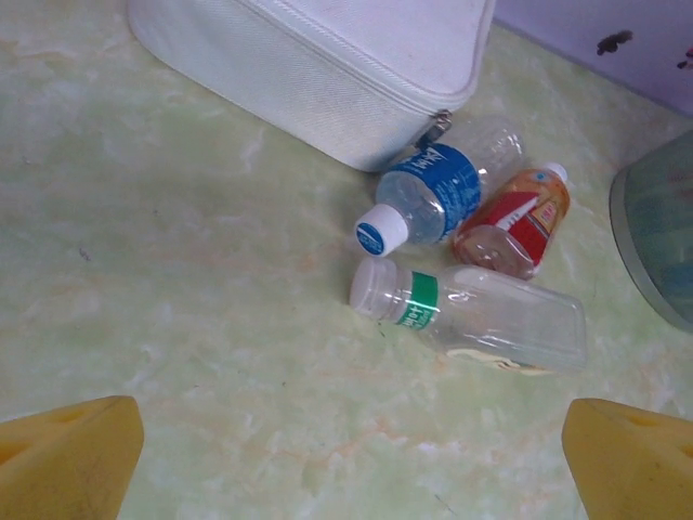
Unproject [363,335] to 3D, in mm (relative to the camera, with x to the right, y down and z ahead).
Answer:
(11, 52, 293)

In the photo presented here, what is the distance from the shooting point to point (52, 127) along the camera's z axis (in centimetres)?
24.8

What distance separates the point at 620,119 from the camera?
54.5 centimetres

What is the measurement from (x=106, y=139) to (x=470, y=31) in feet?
0.826

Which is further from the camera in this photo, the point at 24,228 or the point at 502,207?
the point at 502,207

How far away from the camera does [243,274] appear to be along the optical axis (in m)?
0.270

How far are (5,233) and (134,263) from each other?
64 mm

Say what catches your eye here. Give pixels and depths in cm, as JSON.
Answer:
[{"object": "white square zipped box", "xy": [325, 54], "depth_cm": 24.5}]

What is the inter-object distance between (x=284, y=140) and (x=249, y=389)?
17.7 cm

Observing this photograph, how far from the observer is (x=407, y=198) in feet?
0.940

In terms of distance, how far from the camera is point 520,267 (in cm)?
31.0

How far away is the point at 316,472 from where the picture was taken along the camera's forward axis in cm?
25.1

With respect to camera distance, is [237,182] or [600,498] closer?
[600,498]

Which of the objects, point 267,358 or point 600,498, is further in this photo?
point 267,358

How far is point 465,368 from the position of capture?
1.051ft

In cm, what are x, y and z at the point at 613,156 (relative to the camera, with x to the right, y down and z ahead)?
(32.1, -12.4, 50.7)

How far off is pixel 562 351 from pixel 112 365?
0.906ft

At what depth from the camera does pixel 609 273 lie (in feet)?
1.418
